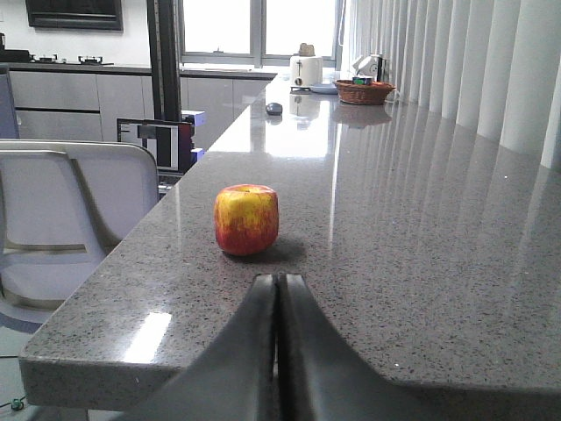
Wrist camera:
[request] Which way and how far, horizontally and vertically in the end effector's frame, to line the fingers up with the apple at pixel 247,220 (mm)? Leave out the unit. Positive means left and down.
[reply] 28, 103
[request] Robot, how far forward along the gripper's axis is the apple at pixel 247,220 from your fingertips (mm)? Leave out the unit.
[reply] 281
